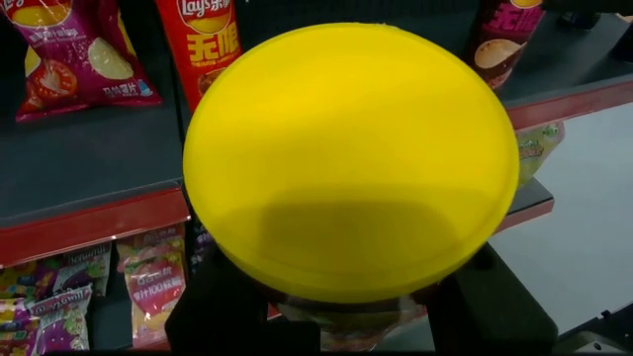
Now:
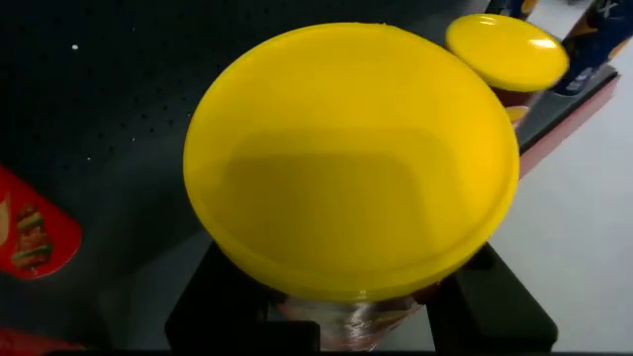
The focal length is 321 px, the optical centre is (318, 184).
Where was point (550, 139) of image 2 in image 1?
[614, 86]
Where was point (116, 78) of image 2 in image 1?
out of view
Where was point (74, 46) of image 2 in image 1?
out of view
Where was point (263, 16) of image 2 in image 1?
out of view
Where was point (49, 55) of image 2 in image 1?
out of view
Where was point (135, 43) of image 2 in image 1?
out of view
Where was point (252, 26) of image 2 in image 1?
out of view
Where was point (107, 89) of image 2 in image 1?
out of view
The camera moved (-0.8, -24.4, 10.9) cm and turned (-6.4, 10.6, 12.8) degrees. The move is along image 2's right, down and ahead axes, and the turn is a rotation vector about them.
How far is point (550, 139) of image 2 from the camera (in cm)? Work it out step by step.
In image 1: (614, 86)
Lens distortion: small
Without the rotation = (614, 86) rotated by (6.4, -10.6, -12.8) degrees = (502, 9)
Parallax in y = 9 - 139 = -130 px
Pixels from centre = 9 - 184 = -175 px
Depth = (focal length * move down - pixels from centre * move ahead) / parallax = (321 * (-24.4) - (-175) * 10.9) / (-130) = (-7832.4 - (-1907.5)) / (-130) = -5924.9 / (-130) = 45.6 cm
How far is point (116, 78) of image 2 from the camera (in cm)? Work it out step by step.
In image 1: out of view, so can't triangulate
Depth ≈ 33.3 cm
